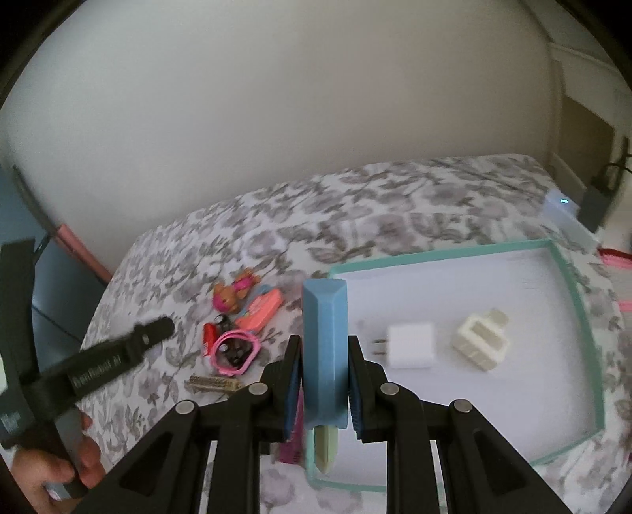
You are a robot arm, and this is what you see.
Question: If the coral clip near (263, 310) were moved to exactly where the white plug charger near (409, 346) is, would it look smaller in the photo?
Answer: No.

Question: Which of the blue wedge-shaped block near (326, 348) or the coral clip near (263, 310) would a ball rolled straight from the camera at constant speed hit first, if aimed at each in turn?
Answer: The blue wedge-shaped block.

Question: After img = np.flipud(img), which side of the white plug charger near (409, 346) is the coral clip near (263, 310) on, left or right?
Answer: Left.

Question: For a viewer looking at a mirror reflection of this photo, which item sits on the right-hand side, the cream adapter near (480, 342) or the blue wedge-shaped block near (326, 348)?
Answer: The blue wedge-shaped block.

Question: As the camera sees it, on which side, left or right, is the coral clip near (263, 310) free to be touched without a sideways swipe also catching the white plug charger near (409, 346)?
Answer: Left.

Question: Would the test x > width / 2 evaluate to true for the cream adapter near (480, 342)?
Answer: Yes.

